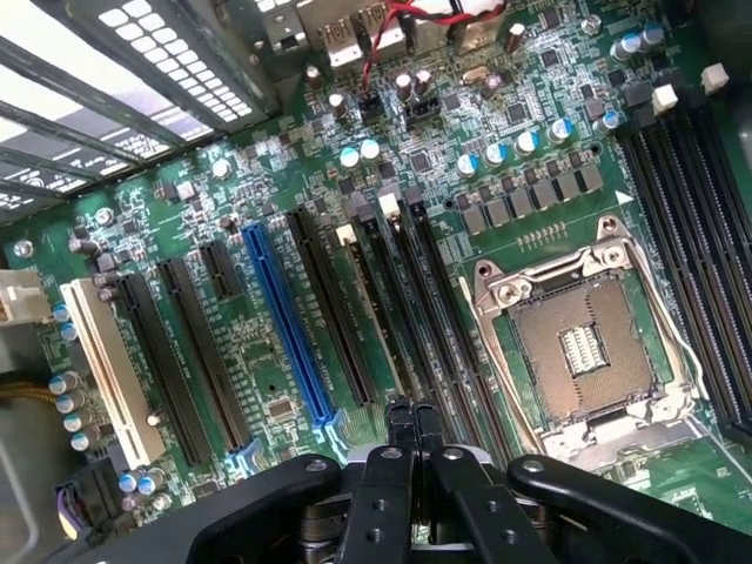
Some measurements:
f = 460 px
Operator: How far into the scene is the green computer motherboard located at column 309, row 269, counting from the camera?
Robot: About 0.194 m.
